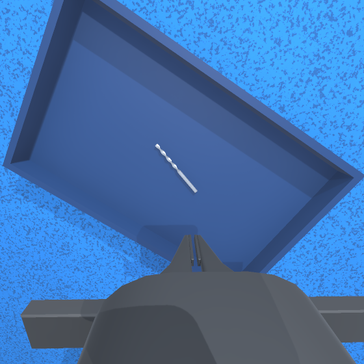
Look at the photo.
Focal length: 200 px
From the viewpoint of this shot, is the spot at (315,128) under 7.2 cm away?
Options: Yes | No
No
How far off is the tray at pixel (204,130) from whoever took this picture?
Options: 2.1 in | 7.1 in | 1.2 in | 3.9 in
7.1 in
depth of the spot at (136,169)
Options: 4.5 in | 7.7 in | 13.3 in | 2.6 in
7.7 in
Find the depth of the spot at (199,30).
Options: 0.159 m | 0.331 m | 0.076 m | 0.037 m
0.159 m
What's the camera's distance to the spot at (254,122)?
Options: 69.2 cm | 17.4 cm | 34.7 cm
17.4 cm
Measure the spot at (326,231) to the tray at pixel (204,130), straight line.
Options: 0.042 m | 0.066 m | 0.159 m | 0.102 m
0.159 m
